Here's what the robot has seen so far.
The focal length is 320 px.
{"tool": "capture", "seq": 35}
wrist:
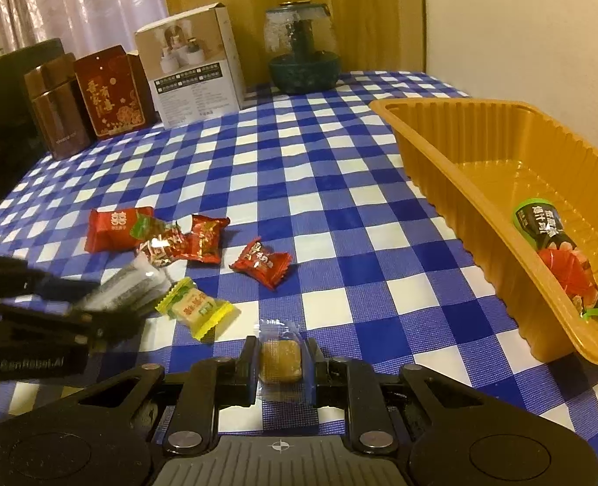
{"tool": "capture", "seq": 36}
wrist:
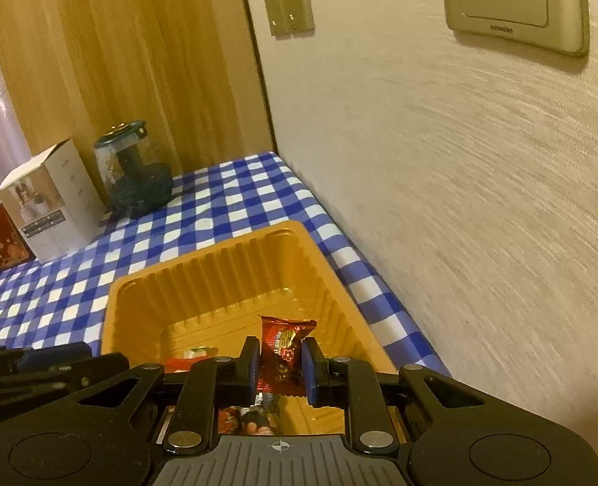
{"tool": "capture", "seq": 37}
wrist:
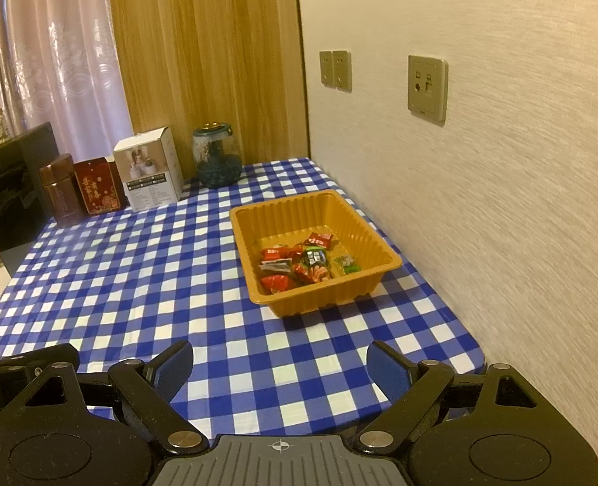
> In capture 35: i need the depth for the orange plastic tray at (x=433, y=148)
About 7.9 in.
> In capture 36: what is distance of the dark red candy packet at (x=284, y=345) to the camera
It's roughly 5.4 in from the lens.
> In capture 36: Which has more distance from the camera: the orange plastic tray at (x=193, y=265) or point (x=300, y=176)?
Point (x=300, y=176) is deeper.
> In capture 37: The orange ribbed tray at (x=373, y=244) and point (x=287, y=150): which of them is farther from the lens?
Point (x=287, y=150) sits farther back.
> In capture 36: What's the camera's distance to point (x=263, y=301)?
I'd estimate 13.7 in.
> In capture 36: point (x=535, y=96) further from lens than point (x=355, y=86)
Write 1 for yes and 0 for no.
0
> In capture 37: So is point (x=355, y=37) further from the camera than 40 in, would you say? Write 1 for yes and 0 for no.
0
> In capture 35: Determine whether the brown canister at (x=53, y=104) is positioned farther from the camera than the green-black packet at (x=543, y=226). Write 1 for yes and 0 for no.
1
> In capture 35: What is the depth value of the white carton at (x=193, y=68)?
That's 17.2 in.
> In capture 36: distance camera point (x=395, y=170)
10.4 in from the camera.
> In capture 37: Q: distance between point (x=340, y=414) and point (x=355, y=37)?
About 24.9 in.
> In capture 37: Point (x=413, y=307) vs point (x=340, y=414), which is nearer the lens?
Point (x=340, y=414) is closer to the camera.
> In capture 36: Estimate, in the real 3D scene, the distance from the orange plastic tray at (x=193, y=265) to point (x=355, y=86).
They're about 9.4 in apart.
